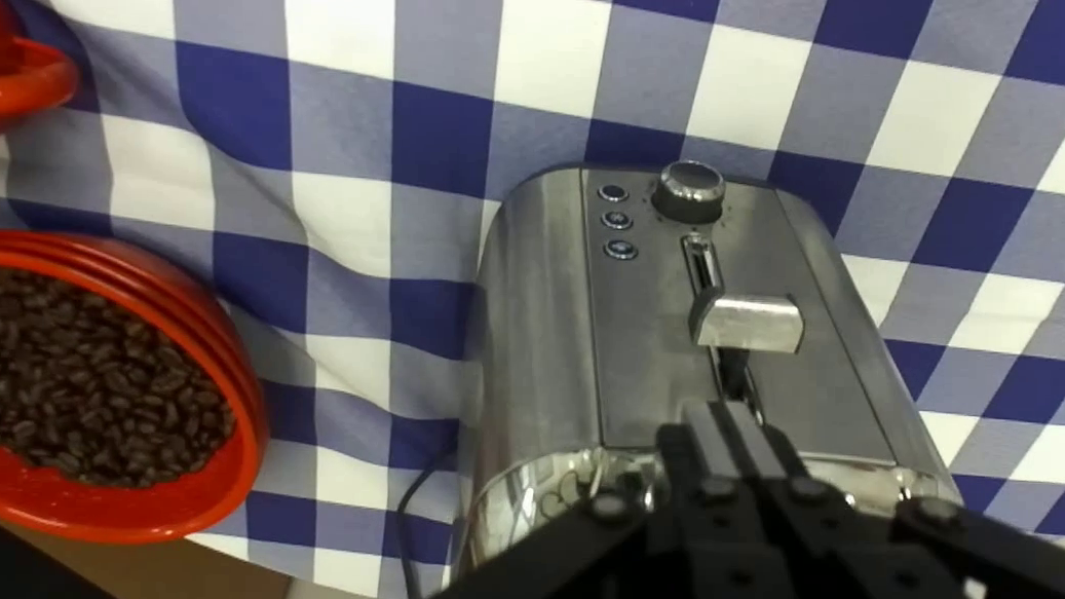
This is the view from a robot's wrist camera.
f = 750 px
Estimate the round knob's real width, not how big it looks in the image. Measure in inches.
Answer: 1.0
